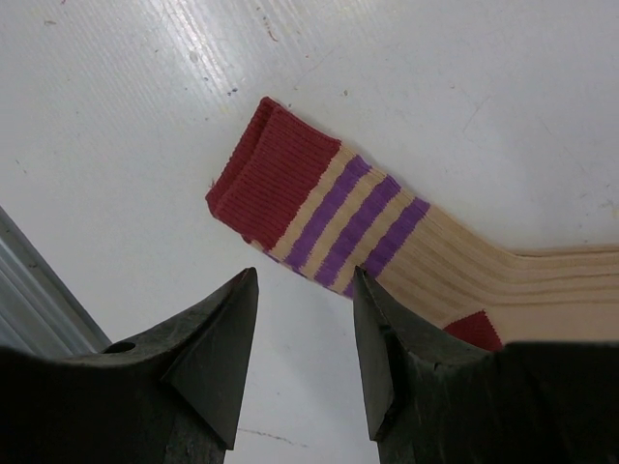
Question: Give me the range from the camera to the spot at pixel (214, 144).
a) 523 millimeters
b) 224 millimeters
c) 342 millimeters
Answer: b

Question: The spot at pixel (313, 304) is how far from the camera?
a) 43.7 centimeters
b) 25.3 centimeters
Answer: b

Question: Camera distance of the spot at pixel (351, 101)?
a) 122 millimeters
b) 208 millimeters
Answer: b

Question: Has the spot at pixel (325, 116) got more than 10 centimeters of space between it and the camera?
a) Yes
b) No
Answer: a

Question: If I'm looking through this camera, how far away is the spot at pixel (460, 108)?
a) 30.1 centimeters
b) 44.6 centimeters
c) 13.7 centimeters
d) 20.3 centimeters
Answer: d

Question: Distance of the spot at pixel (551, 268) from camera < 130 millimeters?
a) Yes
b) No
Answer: b

